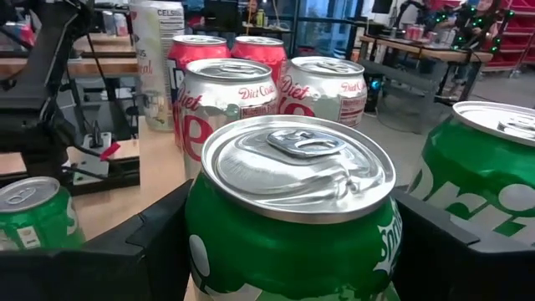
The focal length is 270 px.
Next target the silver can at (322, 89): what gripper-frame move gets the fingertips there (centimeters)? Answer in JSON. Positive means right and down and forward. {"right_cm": 2.7, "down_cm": -2.8, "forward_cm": 9.1}
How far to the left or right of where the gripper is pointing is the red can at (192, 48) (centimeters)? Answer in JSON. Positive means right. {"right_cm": -8.1}
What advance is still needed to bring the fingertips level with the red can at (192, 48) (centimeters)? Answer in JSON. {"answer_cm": 17.9}
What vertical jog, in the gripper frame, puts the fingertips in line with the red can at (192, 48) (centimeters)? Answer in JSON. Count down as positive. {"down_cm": -5.2}
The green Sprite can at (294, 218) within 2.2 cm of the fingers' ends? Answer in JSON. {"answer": false}
